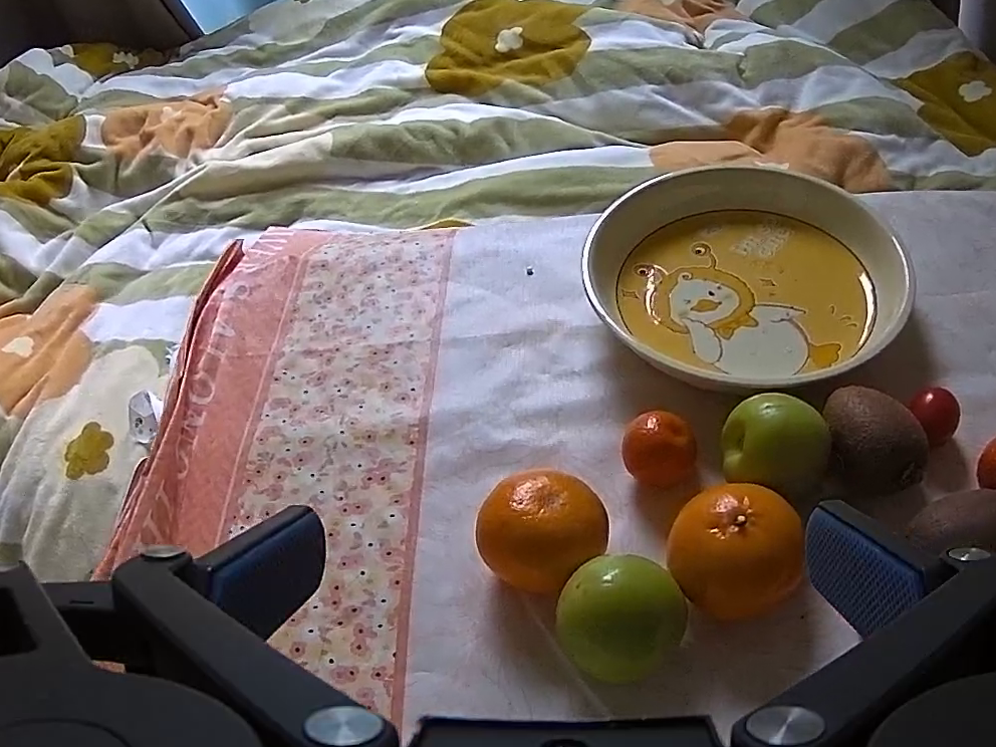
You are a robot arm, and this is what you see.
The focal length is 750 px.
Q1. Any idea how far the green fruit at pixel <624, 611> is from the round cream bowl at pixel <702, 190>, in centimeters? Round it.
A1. 32

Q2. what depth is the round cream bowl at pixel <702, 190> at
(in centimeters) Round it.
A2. 50

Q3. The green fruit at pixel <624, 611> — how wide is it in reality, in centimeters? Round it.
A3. 5

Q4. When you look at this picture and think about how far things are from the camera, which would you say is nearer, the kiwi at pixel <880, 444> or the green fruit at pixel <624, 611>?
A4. green fruit

